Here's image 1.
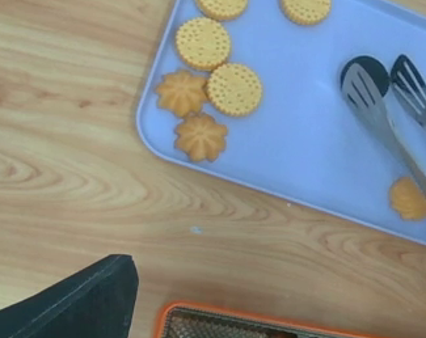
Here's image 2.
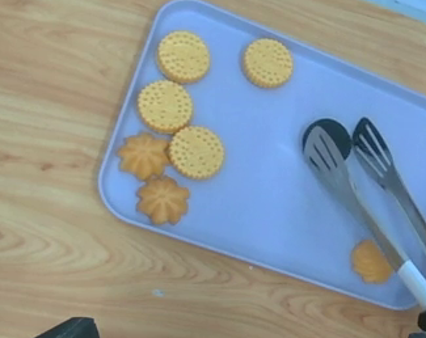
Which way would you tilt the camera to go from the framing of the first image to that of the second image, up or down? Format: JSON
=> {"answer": "up"}
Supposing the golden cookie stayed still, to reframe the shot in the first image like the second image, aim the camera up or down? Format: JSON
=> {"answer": "up"}
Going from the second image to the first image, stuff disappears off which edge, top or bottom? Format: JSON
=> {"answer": "top"}
